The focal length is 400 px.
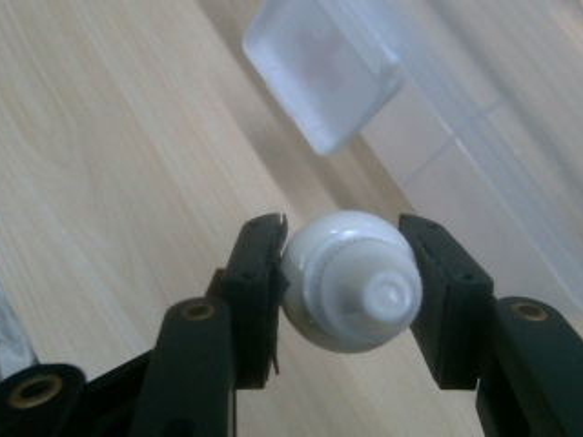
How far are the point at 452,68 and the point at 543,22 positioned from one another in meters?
0.07

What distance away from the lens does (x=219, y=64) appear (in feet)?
0.78

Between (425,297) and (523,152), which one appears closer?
(425,297)

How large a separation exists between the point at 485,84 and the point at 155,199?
8.16 inches

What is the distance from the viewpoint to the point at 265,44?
0.18 m

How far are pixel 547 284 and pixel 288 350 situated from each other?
0.490ft

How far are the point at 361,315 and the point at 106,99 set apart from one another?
0.731ft

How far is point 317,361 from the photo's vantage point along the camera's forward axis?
21.1 centimetres

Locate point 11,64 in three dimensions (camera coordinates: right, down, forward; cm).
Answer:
(-16.7, -9.2, 23.9)

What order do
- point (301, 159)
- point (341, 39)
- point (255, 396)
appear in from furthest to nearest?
point (301, 159)
point (255, 396)
point (341, 39)

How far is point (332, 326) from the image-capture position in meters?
0.07

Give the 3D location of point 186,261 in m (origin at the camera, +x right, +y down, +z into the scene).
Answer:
(-0.057, 0.024, 0.219)

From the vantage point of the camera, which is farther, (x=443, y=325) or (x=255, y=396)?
(x=255, y=396)

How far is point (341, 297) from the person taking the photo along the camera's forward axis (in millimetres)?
72

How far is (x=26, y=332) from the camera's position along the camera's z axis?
0.21 meters

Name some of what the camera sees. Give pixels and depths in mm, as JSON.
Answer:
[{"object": "small white bottle", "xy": [350, 279], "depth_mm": 71}]

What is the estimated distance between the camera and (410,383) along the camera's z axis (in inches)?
8.22

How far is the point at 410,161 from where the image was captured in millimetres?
229
